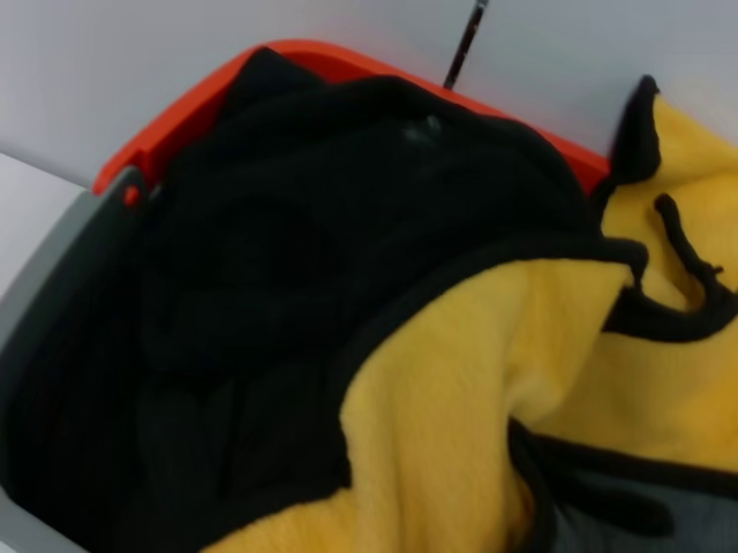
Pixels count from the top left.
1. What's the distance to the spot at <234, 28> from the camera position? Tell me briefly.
About 326 millimetres.
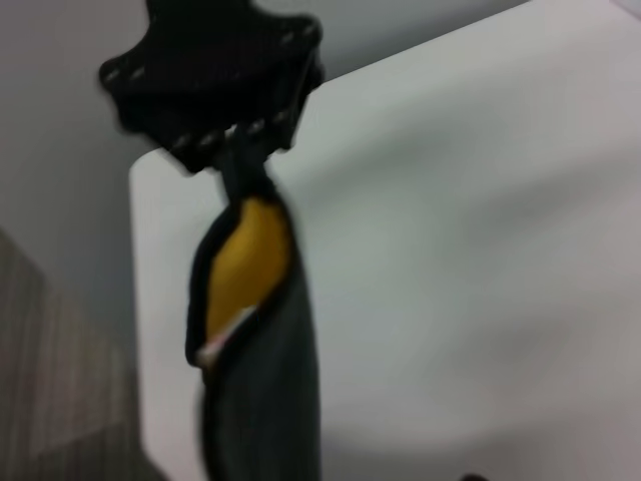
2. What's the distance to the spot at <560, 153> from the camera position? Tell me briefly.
About 553 millimetres.
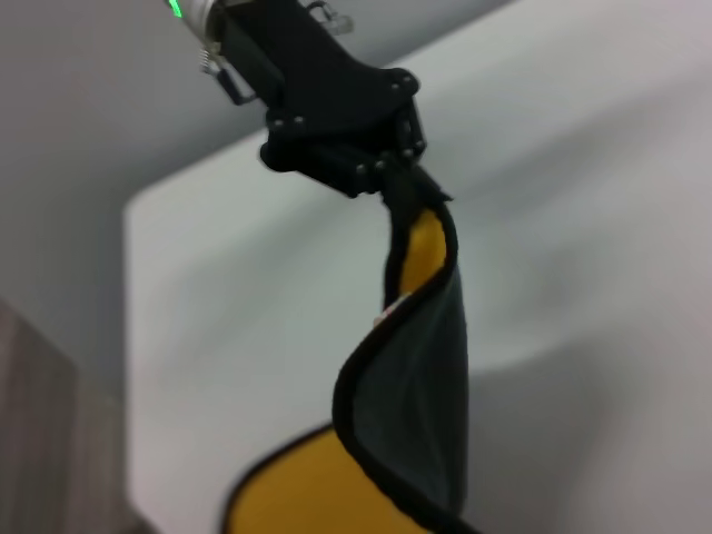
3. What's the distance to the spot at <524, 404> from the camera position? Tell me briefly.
About 372 millimetres.
